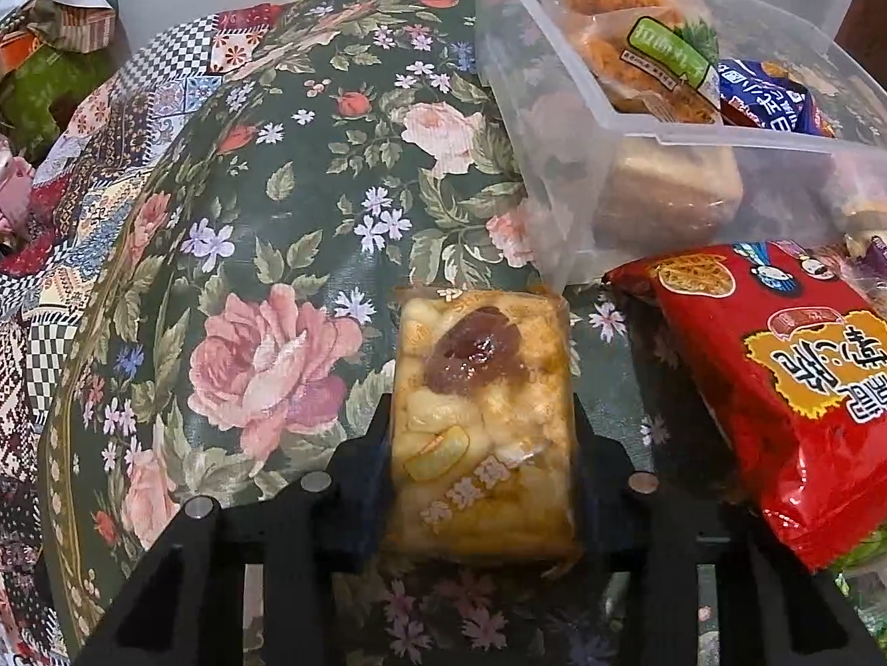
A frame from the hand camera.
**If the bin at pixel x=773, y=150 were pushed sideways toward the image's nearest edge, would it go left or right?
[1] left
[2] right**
[2]

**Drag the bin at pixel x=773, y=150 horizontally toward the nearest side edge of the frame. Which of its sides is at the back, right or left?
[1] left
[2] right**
[1]

